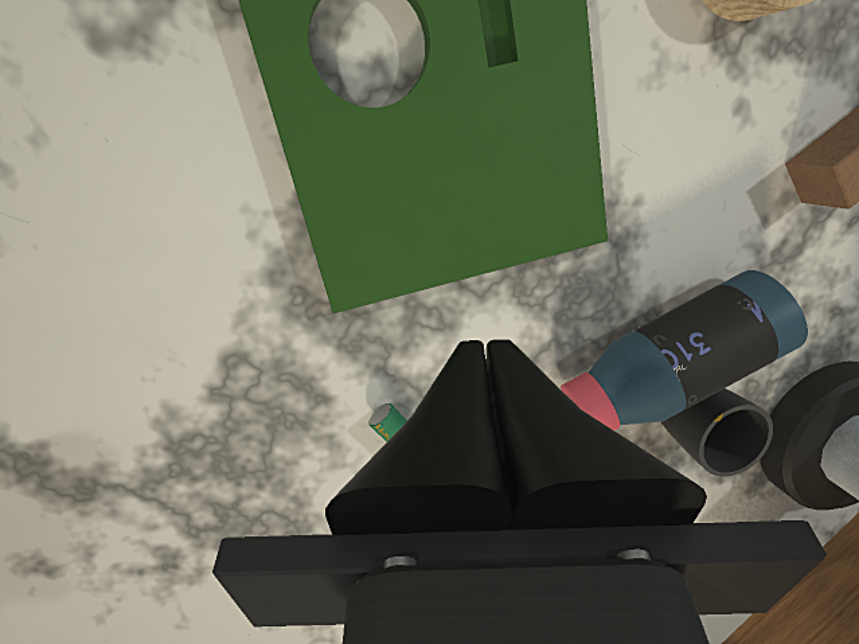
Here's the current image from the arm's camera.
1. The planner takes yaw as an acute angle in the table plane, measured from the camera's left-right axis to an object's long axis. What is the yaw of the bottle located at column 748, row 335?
26°
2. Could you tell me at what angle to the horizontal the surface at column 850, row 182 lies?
1°
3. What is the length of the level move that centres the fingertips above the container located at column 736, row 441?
7.0in
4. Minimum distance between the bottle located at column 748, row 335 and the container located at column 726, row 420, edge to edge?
0.2in
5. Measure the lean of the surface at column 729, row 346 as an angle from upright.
67°
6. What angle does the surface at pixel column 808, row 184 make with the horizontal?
90°
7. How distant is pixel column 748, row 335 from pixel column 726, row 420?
2.8in
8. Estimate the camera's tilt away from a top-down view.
22°
